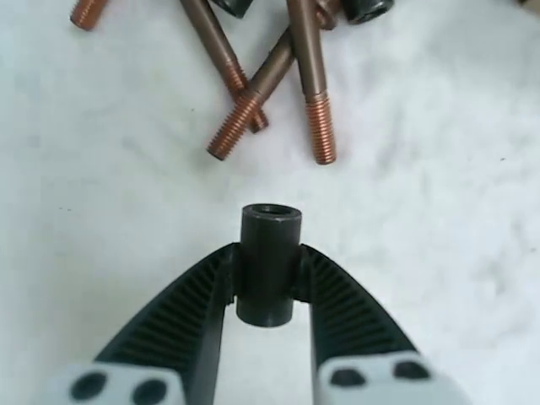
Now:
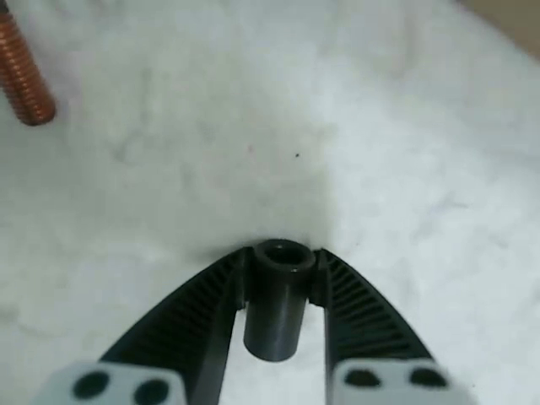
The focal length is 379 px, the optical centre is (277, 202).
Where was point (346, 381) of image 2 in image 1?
on the gripper
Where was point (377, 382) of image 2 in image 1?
on the gripper
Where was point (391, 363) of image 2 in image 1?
on the gripper
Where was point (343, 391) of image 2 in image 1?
on the gripper
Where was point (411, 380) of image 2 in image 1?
on the gripper
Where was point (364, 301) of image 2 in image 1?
on the gripper
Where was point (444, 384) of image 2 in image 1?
on the gripper
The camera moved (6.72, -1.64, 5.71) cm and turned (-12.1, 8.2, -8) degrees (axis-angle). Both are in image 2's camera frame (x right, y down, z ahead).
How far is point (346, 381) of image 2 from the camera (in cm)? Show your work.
Match in image 1: it moves with the camera, so can't triangulate
Depth by eye ≈ 7.5 cm
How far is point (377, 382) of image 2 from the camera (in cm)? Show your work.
Match in image 1: it moves with the camera, so can't triangulate
Depth by eye ≈ 7.5 cm
